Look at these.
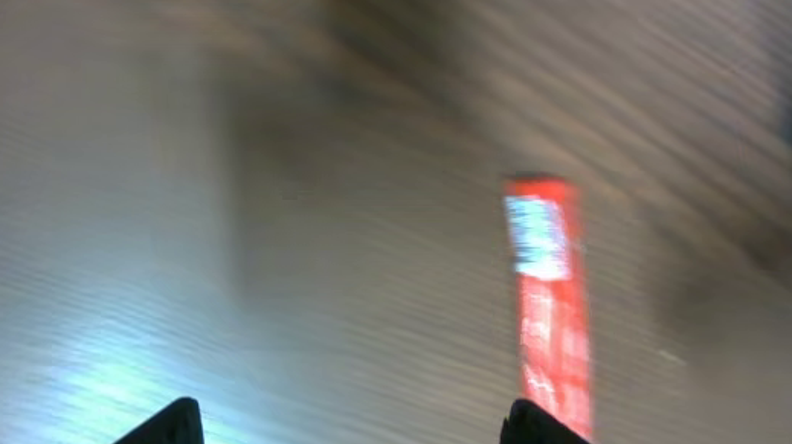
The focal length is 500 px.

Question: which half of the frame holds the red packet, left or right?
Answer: right

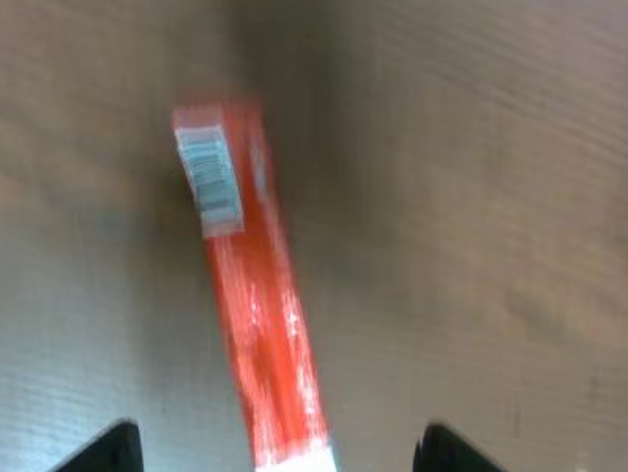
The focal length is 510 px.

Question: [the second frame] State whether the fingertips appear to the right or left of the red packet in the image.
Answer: right

